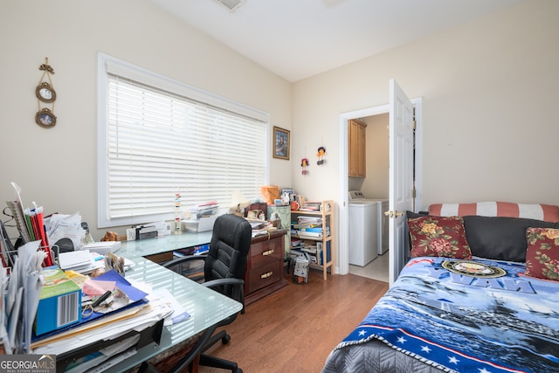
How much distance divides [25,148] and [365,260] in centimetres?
375

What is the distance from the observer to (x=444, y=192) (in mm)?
2473

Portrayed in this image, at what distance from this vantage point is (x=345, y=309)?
225 cm

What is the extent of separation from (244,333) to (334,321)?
77cm

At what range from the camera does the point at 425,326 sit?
979 mm

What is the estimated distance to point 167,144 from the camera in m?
2.24

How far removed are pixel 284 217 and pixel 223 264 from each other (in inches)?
60.2

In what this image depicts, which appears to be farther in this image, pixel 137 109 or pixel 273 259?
pixel 273 259

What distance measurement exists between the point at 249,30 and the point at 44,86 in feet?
5.91

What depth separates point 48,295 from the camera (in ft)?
1.78

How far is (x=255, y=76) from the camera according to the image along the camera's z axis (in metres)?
3.08

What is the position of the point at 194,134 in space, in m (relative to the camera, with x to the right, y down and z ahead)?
(-0.88, -0.53, 2.45)

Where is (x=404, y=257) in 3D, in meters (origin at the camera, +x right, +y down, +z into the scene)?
(1.32, 0.74, 2.49)

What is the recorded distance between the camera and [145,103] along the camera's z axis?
210 cm

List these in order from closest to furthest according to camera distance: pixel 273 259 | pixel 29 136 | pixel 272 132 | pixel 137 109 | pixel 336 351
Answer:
pixel 336 351, pixel 29 136, pixel 137 109, pixel 273 259, pixel 272 132

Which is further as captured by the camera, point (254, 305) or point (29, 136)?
point (254, 305)

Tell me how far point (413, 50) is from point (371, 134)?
2131mm

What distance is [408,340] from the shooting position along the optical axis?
0.89m

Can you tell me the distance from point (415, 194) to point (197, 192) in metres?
2.35

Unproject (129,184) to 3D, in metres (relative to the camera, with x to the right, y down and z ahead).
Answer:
(-1.26, -0.01, 1.99)

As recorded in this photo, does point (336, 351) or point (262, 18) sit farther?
point (262, 18)

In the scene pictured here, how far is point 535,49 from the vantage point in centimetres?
207

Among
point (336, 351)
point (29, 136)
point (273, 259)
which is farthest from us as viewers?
point (273, 259)
